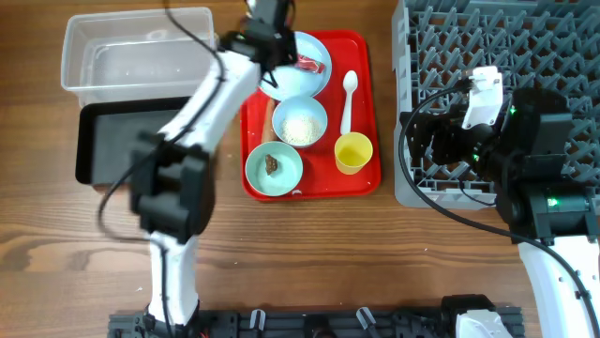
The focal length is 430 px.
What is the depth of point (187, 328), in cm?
67.4
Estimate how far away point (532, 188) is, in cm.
45.4
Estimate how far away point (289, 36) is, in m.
0.79
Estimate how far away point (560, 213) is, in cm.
44.1
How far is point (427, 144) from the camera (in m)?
0.59
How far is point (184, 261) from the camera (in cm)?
59.3
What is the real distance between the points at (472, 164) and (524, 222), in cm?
12.9
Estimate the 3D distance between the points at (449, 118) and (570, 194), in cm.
17.8
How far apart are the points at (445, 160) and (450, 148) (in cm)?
1.8
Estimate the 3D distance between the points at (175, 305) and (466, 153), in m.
0.47
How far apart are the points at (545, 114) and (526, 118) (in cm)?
2.4
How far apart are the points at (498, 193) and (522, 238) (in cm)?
6.1
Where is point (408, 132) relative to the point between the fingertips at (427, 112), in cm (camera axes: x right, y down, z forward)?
-4.0, 3.6, -4.0
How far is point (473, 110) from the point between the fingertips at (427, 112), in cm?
6.8
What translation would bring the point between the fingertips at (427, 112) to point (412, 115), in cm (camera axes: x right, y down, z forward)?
-3.9, 1.3, -5.9
